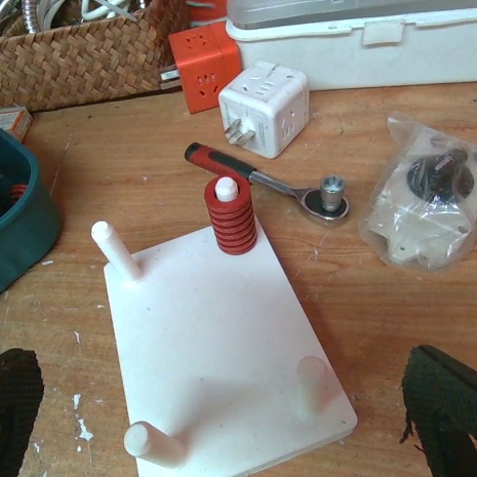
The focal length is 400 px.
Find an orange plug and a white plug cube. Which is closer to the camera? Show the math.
Orange plug: pixel (206, 55), depth ≈ 36.3 cm
White plug cube: pixel (264, 103), depth ≈ 31.1 cm
Depths: 31.1 < 36.3
Closer to the camera: white plug cube
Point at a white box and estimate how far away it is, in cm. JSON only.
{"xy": [464, 45], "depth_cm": 33.7}
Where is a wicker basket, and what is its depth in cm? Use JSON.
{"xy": [109, 58], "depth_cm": 39.2}
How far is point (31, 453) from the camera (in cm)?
23.9
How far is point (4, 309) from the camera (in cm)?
30.5
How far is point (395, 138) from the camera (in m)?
0.314
